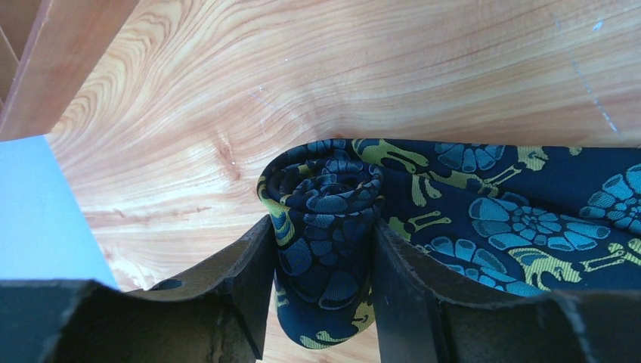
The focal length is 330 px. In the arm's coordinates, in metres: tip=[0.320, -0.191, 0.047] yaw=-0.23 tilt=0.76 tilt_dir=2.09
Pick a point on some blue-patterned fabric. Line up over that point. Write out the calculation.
Blue-patterned fabric: at (519, 213)
Spot straight below the gripper: (323, 222)
Error right in the picture ~ 0.074 m
Error up in the picture ~ 0.015 m
Picture right, in the arm's axes = (cos(yaw), sin(yaw)) = (cos(-0.23), sin(-0.23)) = (0.974, -0.228)
Picture up, in the arm's axes = (-sin(yaw), cos(yaw)) = (0.228, 0.974)
Move = error right * picture right + error up * picture up = 0.074 * (0.974, -0.228) + 0.015 * (0.228, 0.974) = (0.075, -0.002) m
Target = tip + move = (0.320, -0.191) + (0.075, -0.002) = (0.395, -0.193) m
Length of the move = sqrt(0.075**2 + (-0.002)**2) = 0.075 m
Lined up before the move (within 0.02 m)? 0.075 >= 0.02, so no
